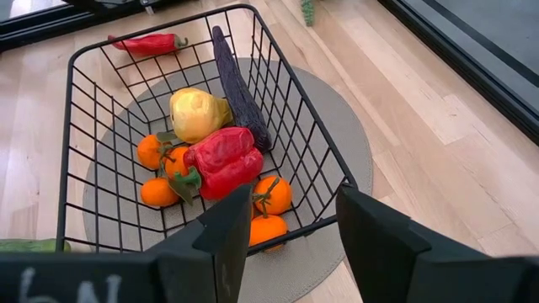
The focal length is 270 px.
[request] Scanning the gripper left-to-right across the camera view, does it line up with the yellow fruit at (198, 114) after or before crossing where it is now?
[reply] before
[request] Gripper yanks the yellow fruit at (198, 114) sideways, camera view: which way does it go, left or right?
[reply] right
